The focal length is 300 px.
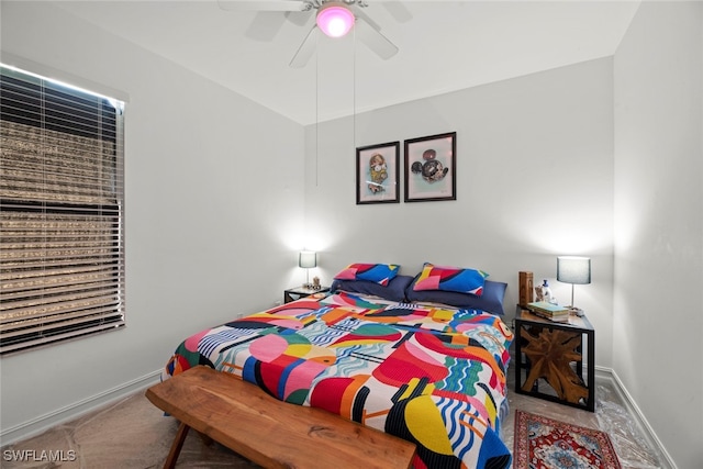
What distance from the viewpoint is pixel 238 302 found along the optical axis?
3.21m

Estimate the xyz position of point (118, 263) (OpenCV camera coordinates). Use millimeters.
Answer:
(-1787, 219, 2260)

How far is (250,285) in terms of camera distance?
3344 millimetres

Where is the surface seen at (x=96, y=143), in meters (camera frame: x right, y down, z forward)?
(-1.86, -0.66, 2.15)

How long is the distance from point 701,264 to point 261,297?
3445 millimetres

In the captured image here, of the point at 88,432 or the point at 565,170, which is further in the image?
the point at 565,170

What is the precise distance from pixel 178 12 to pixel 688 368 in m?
3.54

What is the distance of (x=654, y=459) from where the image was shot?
161 cm

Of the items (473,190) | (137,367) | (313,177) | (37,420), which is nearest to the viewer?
(37,420)

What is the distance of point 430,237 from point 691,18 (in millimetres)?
2231

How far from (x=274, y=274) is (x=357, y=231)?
1.16m

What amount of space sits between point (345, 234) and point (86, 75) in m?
2.71

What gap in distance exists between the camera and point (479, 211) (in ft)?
9.68

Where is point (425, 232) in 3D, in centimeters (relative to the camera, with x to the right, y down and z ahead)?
(81, -2, 323)

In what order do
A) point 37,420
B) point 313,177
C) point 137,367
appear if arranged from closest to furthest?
1. point 37,420
2. point 137,367
3. point 313,177

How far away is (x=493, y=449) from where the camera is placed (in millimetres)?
1107

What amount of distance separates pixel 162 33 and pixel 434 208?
9.15 ft

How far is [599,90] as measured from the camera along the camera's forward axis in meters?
2.46

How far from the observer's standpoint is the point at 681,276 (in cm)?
147

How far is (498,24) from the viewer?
2.09m

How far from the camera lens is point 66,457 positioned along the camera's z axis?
1665 mm

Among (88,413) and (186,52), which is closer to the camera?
(88,413)

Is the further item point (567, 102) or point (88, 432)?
point (567, 102)
